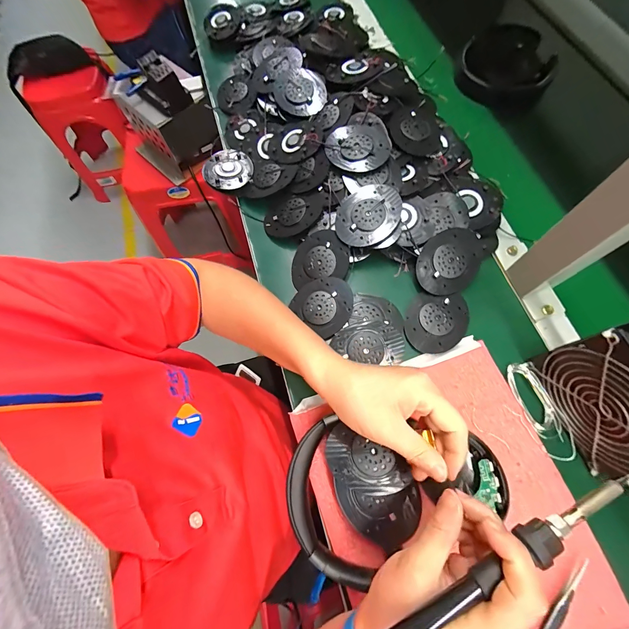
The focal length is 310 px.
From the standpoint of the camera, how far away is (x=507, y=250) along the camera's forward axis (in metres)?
0.394

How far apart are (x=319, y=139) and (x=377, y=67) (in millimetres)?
148

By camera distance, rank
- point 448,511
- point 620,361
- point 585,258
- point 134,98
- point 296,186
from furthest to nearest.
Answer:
point 134,98 → point 296,186 → point 585,258 → point 620,361 → point 448,511

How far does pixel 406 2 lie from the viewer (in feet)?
2.403

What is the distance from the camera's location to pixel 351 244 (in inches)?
14.70

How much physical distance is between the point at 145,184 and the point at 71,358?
74.4cm

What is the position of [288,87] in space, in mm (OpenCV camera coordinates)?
(-37, -324, 437)

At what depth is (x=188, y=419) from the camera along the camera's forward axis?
0.266 metres

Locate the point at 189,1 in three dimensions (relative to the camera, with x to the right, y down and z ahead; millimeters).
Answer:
(-268, -668, 654)

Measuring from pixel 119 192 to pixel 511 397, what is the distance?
1.567 m

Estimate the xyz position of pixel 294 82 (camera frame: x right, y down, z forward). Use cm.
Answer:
(-2.8, -33.1, 43.7)

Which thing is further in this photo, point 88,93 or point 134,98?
point 88,93

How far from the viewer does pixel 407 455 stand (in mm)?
228

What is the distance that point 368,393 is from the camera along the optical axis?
0.234m

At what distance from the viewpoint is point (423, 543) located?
0.675 ft

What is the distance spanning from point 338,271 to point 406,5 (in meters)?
0.801

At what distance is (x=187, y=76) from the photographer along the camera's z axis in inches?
26.83

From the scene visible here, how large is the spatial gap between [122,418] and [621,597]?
0.445 metres

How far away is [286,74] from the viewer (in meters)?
0.445

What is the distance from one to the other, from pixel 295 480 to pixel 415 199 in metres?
0.353

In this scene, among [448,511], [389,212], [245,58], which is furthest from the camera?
[245,58]

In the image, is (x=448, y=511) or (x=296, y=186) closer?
(x=448, y=511)

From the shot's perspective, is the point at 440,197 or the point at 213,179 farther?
the point at 213,179
